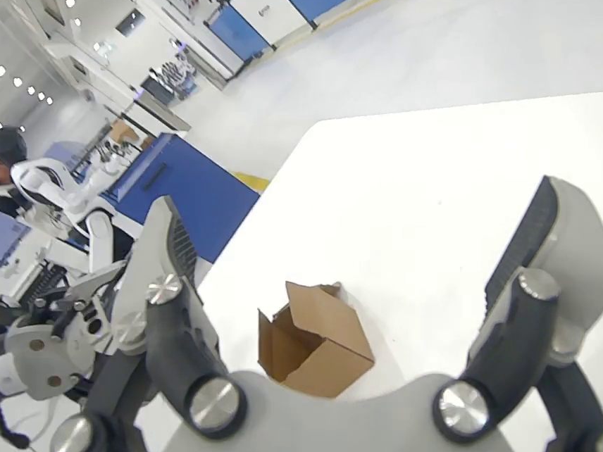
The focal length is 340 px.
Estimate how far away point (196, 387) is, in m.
0.06
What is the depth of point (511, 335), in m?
0.06
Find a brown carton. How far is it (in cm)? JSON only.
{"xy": [326, 352], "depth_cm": 35.0}
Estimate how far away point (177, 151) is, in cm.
151.1
